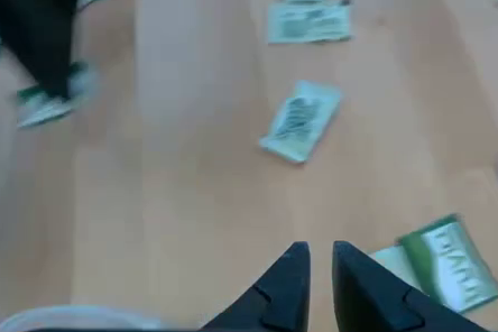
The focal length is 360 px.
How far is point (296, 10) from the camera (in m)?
0.275
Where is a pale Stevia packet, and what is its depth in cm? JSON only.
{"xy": [457, 280], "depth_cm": 19.7}
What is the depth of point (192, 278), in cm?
21.6
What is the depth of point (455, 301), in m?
0.194
